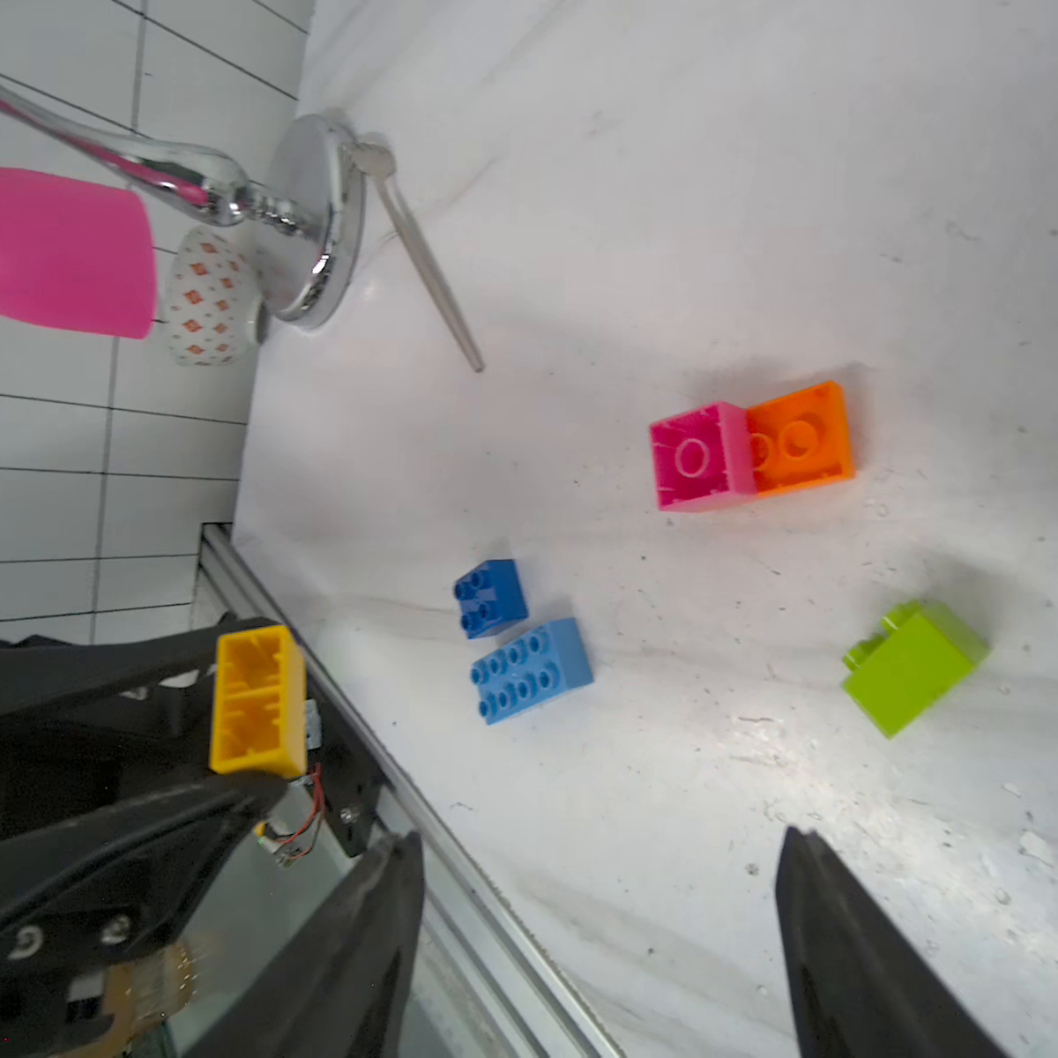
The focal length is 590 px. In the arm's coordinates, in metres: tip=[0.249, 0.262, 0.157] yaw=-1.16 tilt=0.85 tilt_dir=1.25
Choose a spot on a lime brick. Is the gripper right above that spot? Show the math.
Lime brick: at (913, 665)
Spot straight below the gripper: (869, 712)
Offset right in the picture ≈ 0.021 m
Offset up in the picture ≈ 0.020 m
Picture right, in the arm's axes = (cos(yaw), sin(yaw)) = (cos(-1.16), sin(-1.16)) = (0.399, -0.917)
Picture up, in the arm's axes = (-sin(yaw), cos(yaw)) = (0.917, 0.399)
Move = offset right · picture right + offset up · picture up = 0.021 · (0.399, -0.917) + 0.020 · (0.917, 0.399) = (0.027, -0.011) m
Target = tip + move = (0.249, 0.262) + (0.027, -0.011) = (0.276, 0.251) m
Length of the move = √(0.027² + (-0.011)²) = 0.029 m
Lined up (within 0.02 m)? 0.029 ≥ 0.02, so no
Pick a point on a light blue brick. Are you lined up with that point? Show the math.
Light blue brick: at (531, 681)
Spot straight below the gripper: (869, 712)
Offset right in the picture ≈ -0.147 m
Offset up in the picture ≈ -0.006 m (measured parallel to the ground, though from here the point appears above the landing spot)
Picture right, in the arm's axes = (cos(yaw), sin(yaw)) = (cos(-1.16), sin(-1.16)) = (0.399, -0.917)
Picture up, in the arm's axes = (-sin(yaw), cos(yaw)) = (0.917, 0.399)
Move = offset right · picture right + offset up · picture up = -0.147 · (0.399, -0.917) + (-0.006) · (0.917, 0.399) = (-0.064, 0.132) m
Target = tip + move = (0.249, 0.262) + (-0.064, 0.132) = (0.185, 0.394) m
Length of the move = √((-0.064)² + 0.132²) = 0.147 m
Lined up (within 0.02 m)? 0.147 ≥ 0.02, so no
